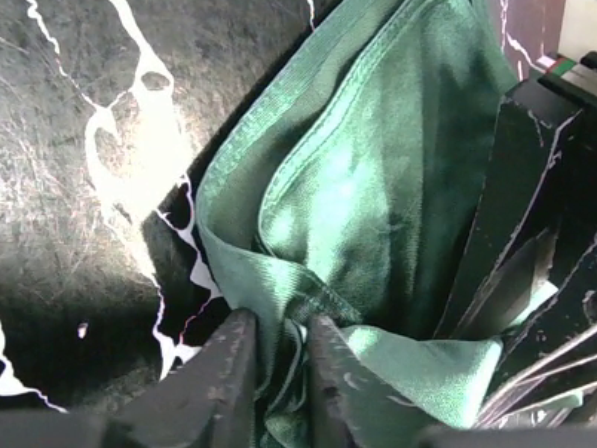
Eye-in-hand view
How much distance separates the camera from point 226,217, in centimeters? -> Approx. 14.7 cm.
Checking: how far is point 180,352 from my camera right now, in centimeters? -> Approx. 14.4 cm.
between point 302,152 and point 0,92 which is further from camera -> Point 302,152.
Is point 416,174 at a shallower depth than point 291,184? Reply YES or NO. -> NO.
I'm wondering how far point 226,217 is from point 0,92. Use centimeters. -> Approx. 5.9 cm.
Compute the depth of point 464,215 in camera coordinates. Use centimeters. -> Approx. 21.4 cm.
Measure point 302,152 to point 464,215, straight line. Use centimeters. -> Approx. 8.1 cm.
